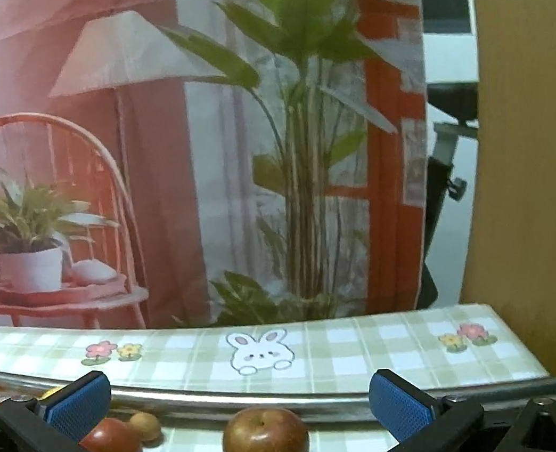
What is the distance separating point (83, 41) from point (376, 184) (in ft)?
1.695

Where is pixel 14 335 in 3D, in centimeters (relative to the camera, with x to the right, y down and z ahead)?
(-37.7, 14.7, 46.6)

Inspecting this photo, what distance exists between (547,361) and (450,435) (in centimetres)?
49.0

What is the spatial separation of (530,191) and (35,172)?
0.729m

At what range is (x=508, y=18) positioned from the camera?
0.384 meters

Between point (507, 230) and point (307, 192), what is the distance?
0.309 metres

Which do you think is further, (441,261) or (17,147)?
(441,261)

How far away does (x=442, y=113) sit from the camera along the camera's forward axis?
818 mm

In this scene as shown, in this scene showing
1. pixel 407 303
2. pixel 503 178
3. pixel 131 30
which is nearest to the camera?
pixel 503 178

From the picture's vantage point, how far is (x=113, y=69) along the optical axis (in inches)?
21.45

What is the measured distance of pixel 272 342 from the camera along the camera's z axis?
0.448 meters

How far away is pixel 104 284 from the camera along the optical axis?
0.653m

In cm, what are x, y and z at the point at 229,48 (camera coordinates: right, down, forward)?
(-6.7, -26.9, 55.8)

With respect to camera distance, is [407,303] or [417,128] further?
[407,303]

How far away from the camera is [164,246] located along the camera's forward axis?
0.646 metres

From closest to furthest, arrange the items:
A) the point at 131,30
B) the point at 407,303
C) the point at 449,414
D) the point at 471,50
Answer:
the point at 449,414 → the point at 131,30 → the point at 407,303 → the point at 471,50

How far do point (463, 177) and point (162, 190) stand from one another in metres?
0.651

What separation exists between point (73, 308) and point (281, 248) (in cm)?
39.7

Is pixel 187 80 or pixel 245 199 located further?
pixel 245 199

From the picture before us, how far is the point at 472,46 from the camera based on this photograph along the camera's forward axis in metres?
0.956

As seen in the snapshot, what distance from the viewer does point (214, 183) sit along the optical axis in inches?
24.40

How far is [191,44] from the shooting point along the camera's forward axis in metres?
0.549

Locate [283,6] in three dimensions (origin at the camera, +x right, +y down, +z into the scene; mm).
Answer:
(15, -336, 545)
